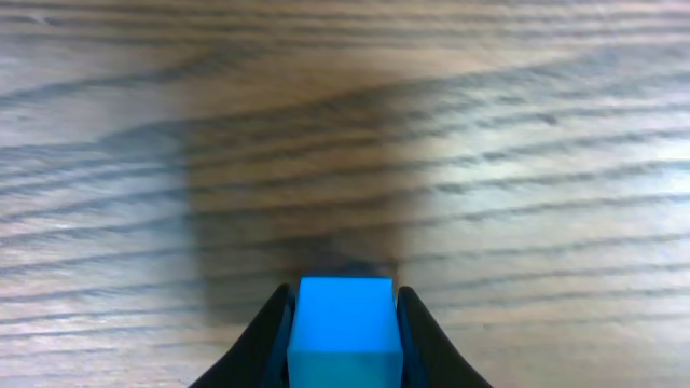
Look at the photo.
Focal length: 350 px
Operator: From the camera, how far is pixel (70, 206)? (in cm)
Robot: It's about 9 cm away.
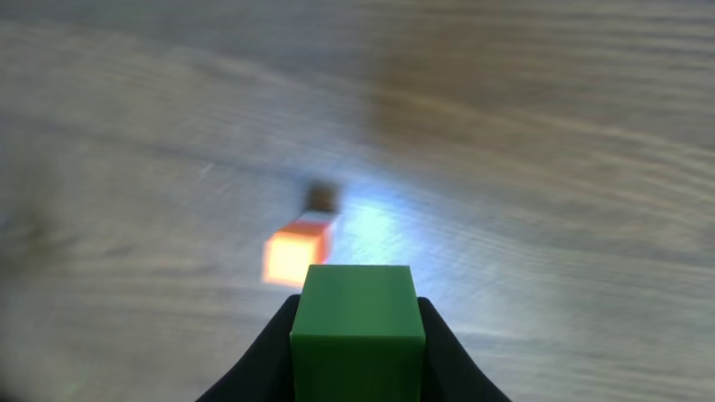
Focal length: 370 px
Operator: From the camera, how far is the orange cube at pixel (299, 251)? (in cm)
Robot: It's about 22 cm away.
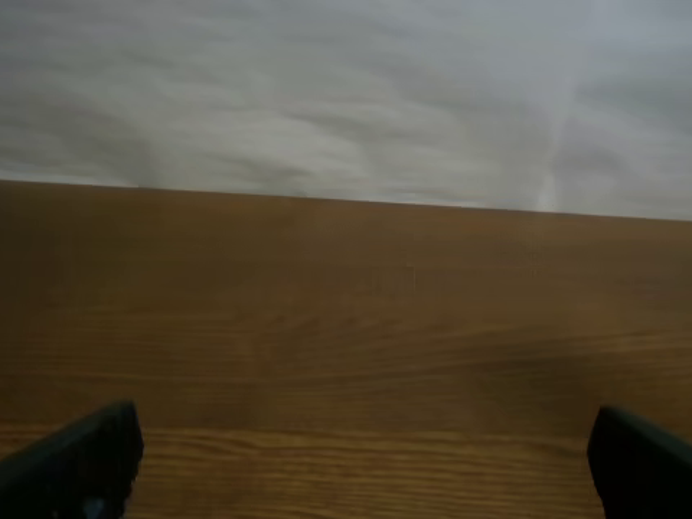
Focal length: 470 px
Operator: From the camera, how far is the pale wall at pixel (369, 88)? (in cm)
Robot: It's about 57 cm away.
